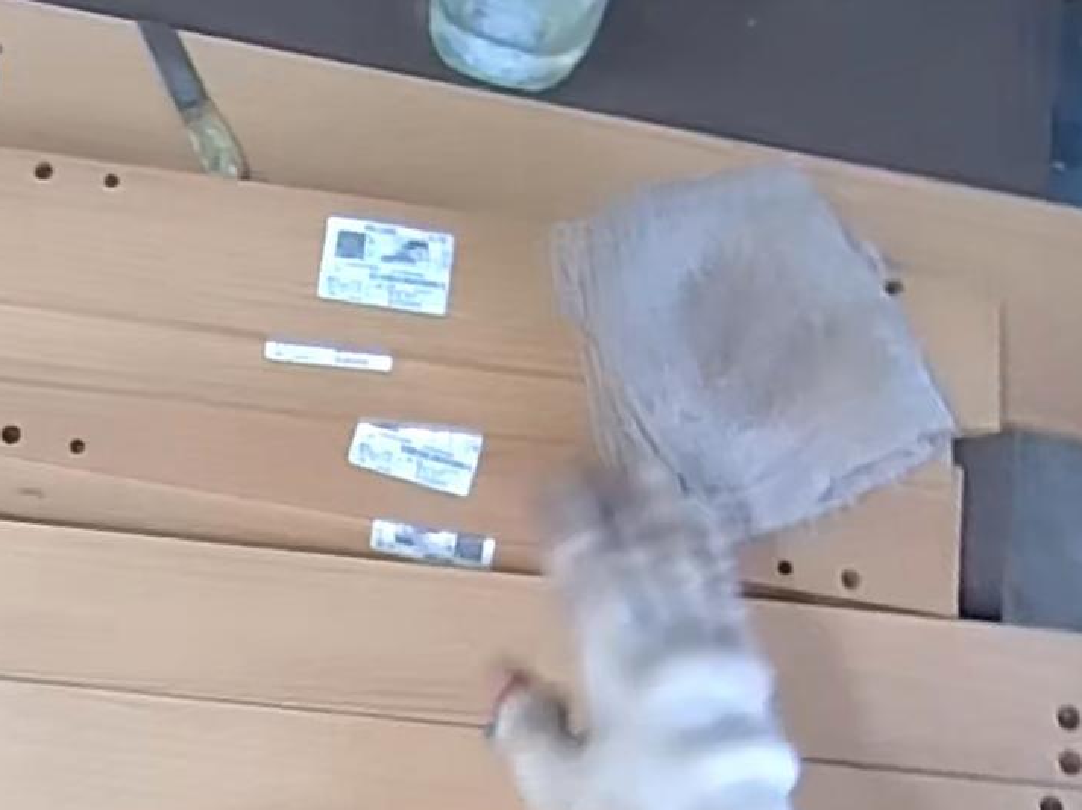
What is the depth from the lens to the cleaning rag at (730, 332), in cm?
54.4
